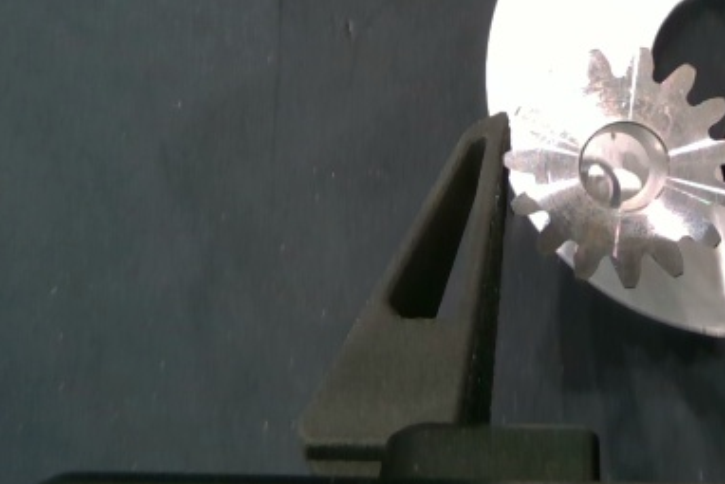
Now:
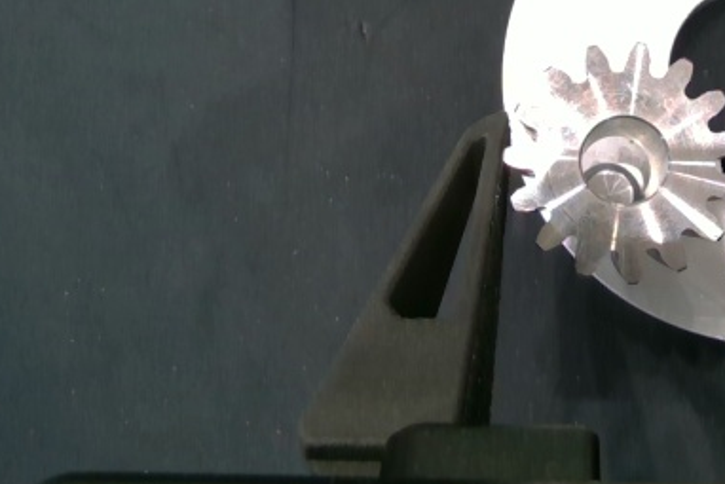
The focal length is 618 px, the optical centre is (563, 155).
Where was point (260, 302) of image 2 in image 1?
[248, 297]
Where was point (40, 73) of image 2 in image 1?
[27, 71]
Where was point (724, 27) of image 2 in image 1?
[704, 24]
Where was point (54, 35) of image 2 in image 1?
[40, 33]
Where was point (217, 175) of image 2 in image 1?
[204, 172]
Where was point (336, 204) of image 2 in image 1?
[323, 200]
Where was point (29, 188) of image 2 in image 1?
[16, 186]
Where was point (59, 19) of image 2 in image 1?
[46, 18]
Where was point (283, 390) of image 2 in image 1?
[271, 383]
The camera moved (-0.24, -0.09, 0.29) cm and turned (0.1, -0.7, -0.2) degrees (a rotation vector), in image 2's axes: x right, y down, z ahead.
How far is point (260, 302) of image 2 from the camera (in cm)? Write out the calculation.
Same point in image 1: (248, 297)
Lens distortion: small
With the camera's turn undone = (248, 297) rotated by (-0.1, 0.7, 0.2) degrees = (257, 296)
Shift in y = 296 − 302 = -6 px, too small to triangulate
Depth ≈ 16.3 cm
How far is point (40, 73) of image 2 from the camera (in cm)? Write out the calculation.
Same point in image 1: (27, 71)
Lens distortion: too large to triangulate
Depth ≈ 17.1 cm
